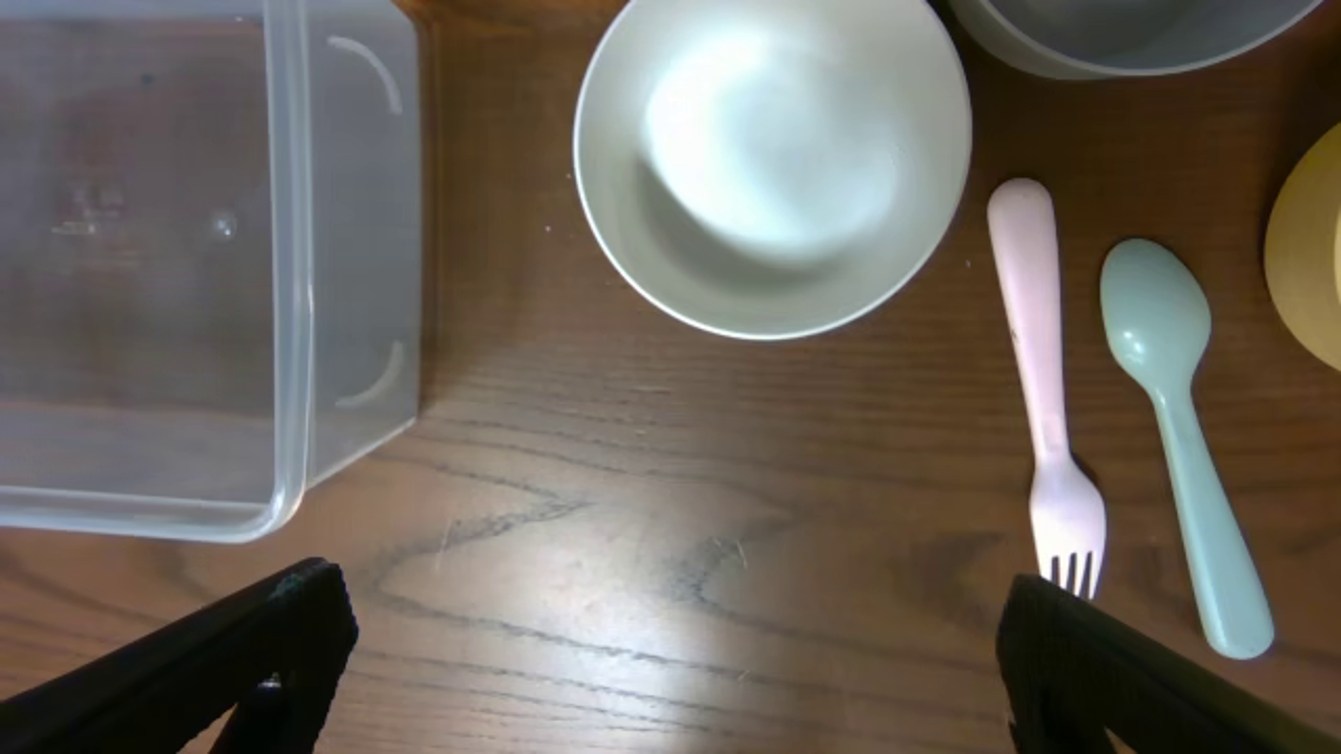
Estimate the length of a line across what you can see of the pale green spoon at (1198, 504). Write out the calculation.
Actual size ≈ 15.6 cm
Edge pixels: (1140, 240), (1232, 655)
Apparent size = √((1232 − 1140)² + (655 − 240)²) = 425 px
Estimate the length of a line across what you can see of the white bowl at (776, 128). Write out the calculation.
Actual size ≈ 11.7 cm
Edge pixels: (577, 169), (966, 169)
Apparent size = 966 − 577 = 389 px
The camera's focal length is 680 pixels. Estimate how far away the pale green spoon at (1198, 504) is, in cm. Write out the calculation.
Distance = focal length × actual size / apparent size = 680 × 15.6 / 425 = 25.0 cm
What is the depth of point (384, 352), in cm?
26.9
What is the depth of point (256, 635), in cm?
7.6
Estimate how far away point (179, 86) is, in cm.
27.0
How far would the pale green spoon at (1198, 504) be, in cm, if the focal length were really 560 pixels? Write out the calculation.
Distance = focal length × actual size / apparent size = 560 × 15.6 / 425 = 20.6 cm
